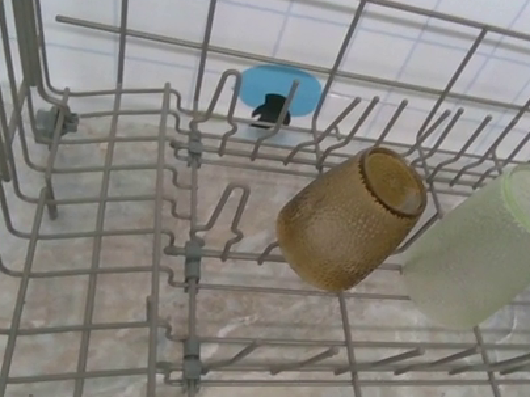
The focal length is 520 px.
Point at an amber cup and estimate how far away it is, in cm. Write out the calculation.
Position in the image: (357, 211)
Edge pixels: (293, 269), (409, 166)
Size in the image = √((409 - 293)² + (269 - 166)²) = 155 px
Actual size ≈ 9.5 cm
Depth = focal length × actual size / size in the image = 520 × 9.5 / 155 = 31.9 cm
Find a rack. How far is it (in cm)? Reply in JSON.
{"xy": [123, 211], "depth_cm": 40.7}
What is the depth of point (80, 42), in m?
0.45
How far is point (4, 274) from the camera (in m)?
0.35
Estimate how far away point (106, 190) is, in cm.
39.6
